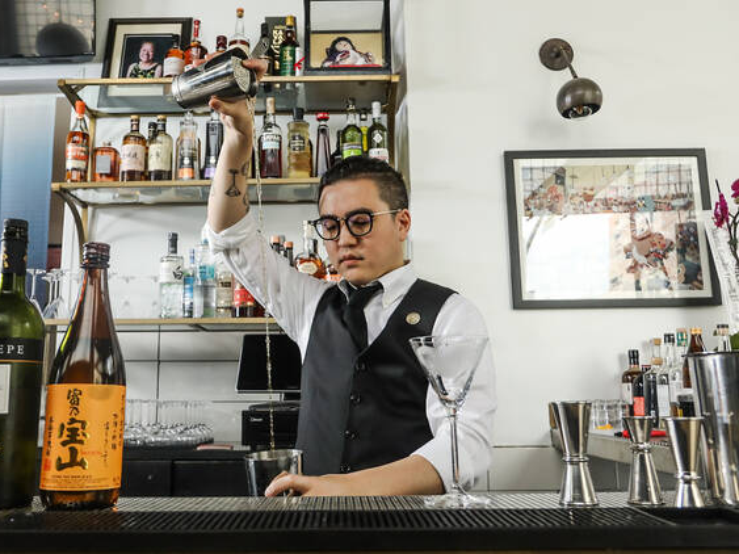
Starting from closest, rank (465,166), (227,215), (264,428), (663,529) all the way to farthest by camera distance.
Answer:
(663,529) → (227,215) → (264,428) → (465,166)

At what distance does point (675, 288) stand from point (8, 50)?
9.05 feet

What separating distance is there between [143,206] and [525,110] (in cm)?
151

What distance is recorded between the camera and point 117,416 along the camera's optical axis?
1.99 feet

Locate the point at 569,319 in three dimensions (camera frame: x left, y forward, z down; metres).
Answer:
(-0.70, 2.34, 0.15)

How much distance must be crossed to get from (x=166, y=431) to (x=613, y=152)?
1.82 metres

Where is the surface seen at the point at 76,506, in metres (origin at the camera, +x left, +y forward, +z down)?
(0.26, 0.59, 0.20)

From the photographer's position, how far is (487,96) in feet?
8.12

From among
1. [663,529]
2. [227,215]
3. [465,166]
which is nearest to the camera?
[663,529]

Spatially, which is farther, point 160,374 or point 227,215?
point 160,374

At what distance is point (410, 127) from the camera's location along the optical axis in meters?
2.44

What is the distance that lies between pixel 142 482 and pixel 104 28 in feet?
6.31

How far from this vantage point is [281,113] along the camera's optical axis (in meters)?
2.68

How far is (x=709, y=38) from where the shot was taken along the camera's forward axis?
100 inches

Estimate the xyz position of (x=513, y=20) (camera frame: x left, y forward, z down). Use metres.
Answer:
(-0.54, 2.52, -0.97)

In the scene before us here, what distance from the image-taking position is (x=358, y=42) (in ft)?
8.14

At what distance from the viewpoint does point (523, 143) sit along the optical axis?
8.02 ft

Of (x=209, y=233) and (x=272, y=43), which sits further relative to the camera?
(x=272, y=43)

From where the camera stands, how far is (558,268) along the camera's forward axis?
2.36 meters

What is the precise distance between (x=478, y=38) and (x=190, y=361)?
1629mm

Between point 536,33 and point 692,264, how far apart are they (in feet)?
3.35

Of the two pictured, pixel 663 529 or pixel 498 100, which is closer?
pixel 663 529

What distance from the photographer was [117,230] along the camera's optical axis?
2616 millimetres
